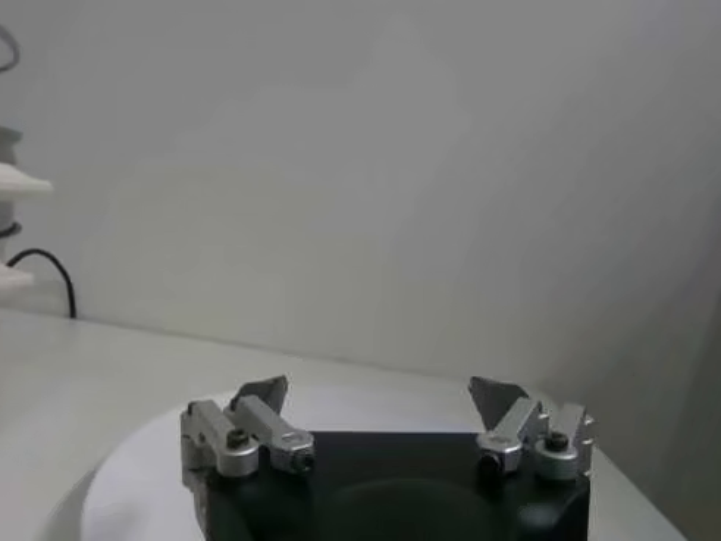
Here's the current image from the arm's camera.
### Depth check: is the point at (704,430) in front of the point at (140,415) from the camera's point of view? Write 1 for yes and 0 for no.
0

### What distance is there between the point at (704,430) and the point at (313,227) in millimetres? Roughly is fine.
557

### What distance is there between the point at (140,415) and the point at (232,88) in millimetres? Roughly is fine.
381

